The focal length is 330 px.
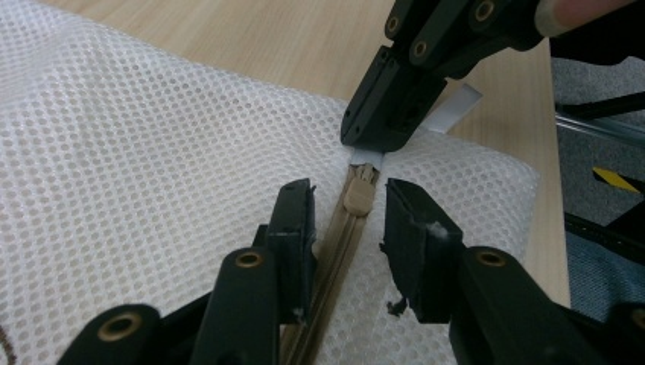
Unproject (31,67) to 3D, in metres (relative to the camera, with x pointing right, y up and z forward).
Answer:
(-0.128, 0.050, 0.144)

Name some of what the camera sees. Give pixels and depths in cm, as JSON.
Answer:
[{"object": "zipper slider", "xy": [359, 196], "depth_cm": 13.0}]

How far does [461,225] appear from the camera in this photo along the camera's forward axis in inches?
4.96

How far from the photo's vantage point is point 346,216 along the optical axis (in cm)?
12.7

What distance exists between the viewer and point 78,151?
0.419ft

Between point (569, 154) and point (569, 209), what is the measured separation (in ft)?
0.731

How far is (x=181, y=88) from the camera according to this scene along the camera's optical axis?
0.484 feet

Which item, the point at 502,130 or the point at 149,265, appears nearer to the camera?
the point at 149,265

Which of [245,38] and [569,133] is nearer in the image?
[245,38]

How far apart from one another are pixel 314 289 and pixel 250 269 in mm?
54

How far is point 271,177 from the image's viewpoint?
13.1 centimetres

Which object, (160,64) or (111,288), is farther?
(160,64)

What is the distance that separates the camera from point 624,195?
103.4 cm

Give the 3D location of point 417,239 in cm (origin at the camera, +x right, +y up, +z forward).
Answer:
(2.1, -1.2, 7.2)

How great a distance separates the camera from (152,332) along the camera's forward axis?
0.054 m

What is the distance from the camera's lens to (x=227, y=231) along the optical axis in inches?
4.73

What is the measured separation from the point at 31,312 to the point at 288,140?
10.3cm

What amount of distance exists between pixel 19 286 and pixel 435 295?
0.417 feet
